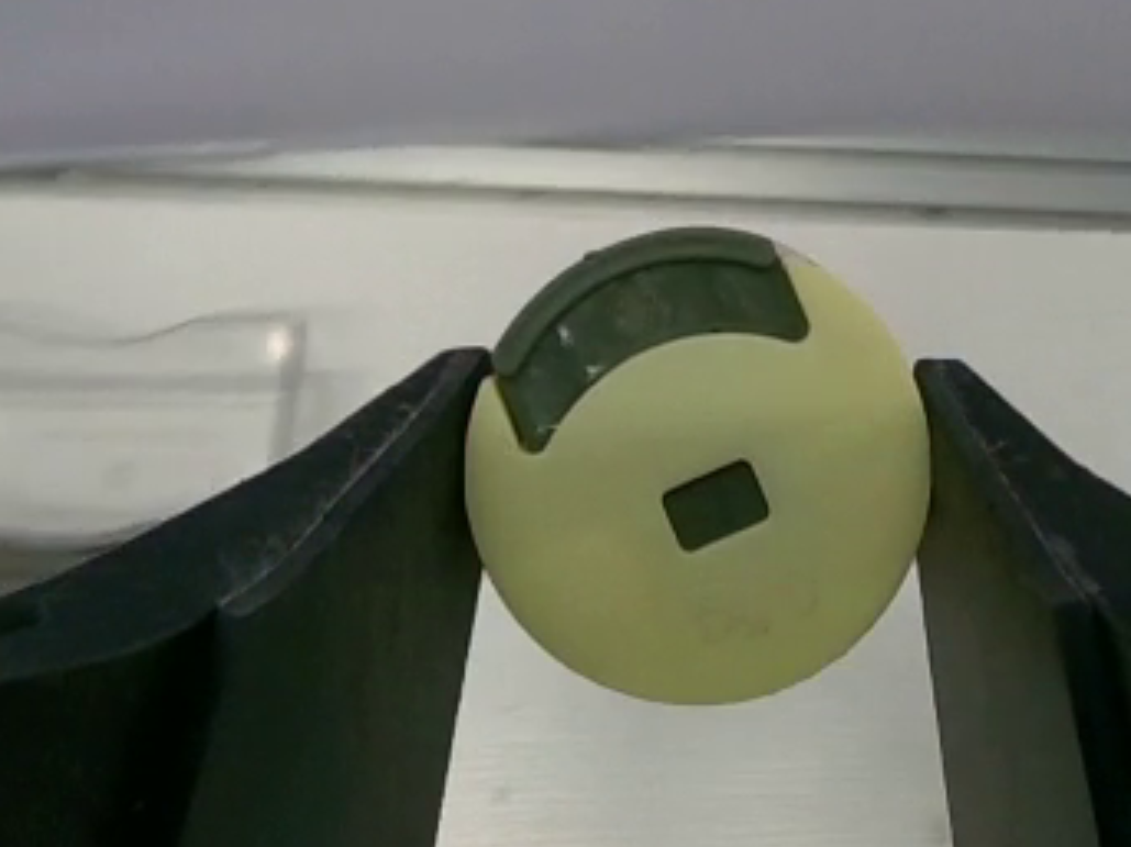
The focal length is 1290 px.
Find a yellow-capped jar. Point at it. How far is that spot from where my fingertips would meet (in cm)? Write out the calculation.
Where the fingertips would meet: pixel (707, 382), depth ~ 14.9 cm
Yellow-capped jar: pixel (703, 528), depth ~ 12.7 cm
Forward = object depth - fingertip depth = 12.7 - 14.9 = -2.2 cm
Right of the fingertips ~ 0.0 cm
Down from the fingertips ~ 1.2 cm
Straight-line distance = sqrt(forward**2 + right**2 + down**2) = sqrt((-2.2)**2 + 0.0**2 + 1.2**2) = 2.5 cm
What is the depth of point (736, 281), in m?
0.133
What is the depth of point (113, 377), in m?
0.541
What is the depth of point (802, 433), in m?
0.128
